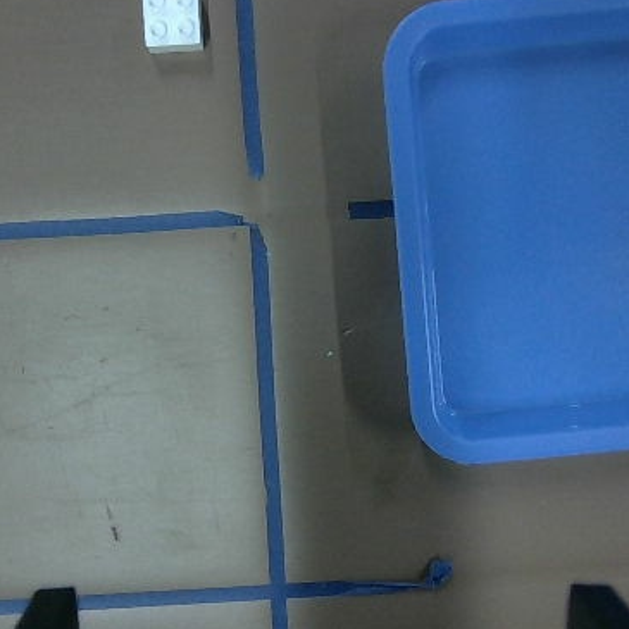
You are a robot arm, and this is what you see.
> what depth is the block at 173,16 at
[A] 0.460 m
[B] 0.845 m
[C] 0.136 m
[D] 0.250 m
[A]
> In end-effector terms, how much left/right and up/down until the tool tip points at the tray at 605,217?
[A] left 0.193 m, down 0.075 m
[B] right 0.193 m, down 0.075 m
[C] right 0.193 m, up 0.075 m
[D] left 0.193 m, up 0.075 m
[C]
> How far should you strafe to line up with the block at 173,16?
[A] left 0.068 m
[B] right 0.068 m
[A]
> Distance from the jaw tips to the tray at 605,217 along the approach axis?
[A] 0.341 m
[B] 0.183 m
[A]
